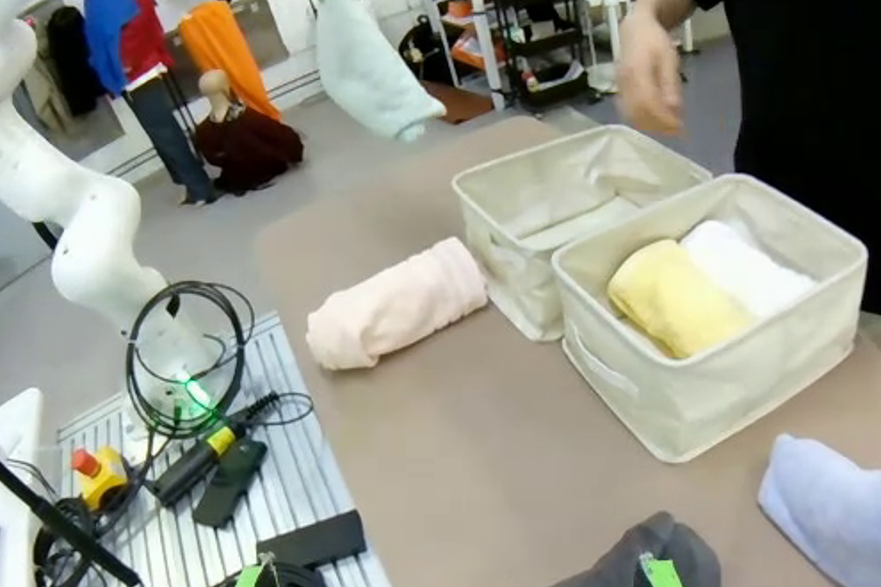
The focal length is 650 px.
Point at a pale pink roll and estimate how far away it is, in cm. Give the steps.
Position in the image: (424, 292)
Edge pixels: (311, 351), (478, 267)
Span in pixels = √((478 − 311)² + (351 − 267)²) = 187 px
Actual span ≈ 23.2 cm
Distance = focal length × actual span / span in pixels = 650 × 23.2 / 187 = 80.6 cm
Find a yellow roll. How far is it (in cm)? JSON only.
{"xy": [659, 290], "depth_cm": 67.1}
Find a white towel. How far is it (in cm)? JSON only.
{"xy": [766, 287], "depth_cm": 64.7}
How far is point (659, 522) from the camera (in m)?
0.496
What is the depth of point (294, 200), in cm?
313.6
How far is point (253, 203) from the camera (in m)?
3.227
